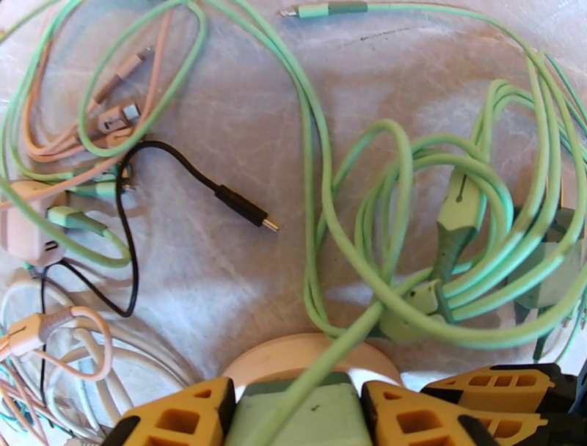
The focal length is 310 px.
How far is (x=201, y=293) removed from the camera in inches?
5.31

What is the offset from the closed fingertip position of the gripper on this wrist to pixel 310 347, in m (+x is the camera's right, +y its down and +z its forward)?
(0.004, -0.003, 0.030)

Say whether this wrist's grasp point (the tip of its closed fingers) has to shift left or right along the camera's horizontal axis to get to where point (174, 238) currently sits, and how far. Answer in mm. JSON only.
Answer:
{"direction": "left", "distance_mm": 57}

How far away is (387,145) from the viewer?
0.12 metres

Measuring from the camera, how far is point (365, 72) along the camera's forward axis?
0.379 feet

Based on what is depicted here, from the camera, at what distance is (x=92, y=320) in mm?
134

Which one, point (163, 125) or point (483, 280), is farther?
point (163, 125)

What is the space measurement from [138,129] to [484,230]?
16.4 centimetres

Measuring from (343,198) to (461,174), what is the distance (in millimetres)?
51

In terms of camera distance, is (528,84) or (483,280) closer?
(483,280)

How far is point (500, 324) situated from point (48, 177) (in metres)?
0.26

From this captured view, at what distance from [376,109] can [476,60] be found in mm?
64

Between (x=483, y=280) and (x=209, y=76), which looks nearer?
(x=483, y=280)

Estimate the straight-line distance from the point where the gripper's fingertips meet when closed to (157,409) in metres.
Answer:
0.05

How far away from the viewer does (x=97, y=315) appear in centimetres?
13.0

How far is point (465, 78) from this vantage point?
0.11 meters

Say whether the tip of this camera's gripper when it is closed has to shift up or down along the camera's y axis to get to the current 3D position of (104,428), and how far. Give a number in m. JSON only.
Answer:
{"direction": "down", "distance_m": 0.099}

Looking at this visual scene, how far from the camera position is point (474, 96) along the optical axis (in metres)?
0.11

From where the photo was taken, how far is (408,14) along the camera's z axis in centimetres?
10.8

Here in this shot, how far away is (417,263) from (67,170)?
183mm

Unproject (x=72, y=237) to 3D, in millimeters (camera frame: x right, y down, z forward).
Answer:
(-122, 1, 134)

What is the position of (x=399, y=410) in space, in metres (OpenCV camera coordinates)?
(0.027, 0.046, 0.067)

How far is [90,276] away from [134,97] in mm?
96

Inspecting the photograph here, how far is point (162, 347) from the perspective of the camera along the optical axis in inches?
5.56

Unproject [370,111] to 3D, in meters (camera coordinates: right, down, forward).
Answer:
(0.031, -0.051, 0.118)
